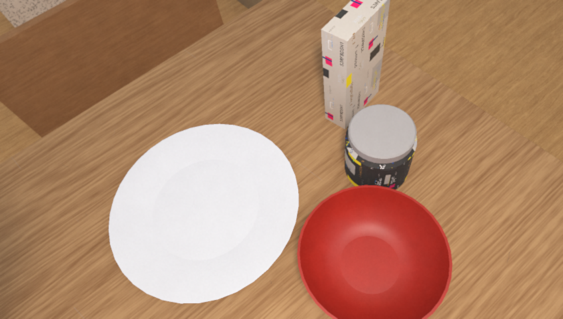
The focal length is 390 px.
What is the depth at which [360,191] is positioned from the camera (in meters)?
0.491

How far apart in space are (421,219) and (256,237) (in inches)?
8.28

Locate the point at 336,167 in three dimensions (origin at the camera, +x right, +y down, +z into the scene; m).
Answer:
(0.080, 0.011, 0.565)

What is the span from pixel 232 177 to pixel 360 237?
204mm

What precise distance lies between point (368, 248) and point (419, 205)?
0.276 ft

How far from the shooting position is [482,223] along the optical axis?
496mm

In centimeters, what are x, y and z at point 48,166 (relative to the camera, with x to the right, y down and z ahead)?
(-38.0, 1.1, 63.3)

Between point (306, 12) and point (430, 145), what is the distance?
0.360 meters

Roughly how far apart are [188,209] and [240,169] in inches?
3.67

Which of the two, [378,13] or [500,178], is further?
[500,178]

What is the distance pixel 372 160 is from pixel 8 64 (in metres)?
1.308

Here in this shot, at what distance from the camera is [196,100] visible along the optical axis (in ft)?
2.188

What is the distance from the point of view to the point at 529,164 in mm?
530

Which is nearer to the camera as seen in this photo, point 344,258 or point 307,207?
point 344,258

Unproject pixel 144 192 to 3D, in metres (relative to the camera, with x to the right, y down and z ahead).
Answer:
(-0.202, 0.048, 0.573)

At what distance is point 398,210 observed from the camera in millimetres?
490

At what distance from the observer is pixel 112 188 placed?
595 millimetres

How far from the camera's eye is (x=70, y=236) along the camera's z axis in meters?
0.561

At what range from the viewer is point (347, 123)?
59.0 cm

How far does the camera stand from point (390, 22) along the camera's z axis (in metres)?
1.708
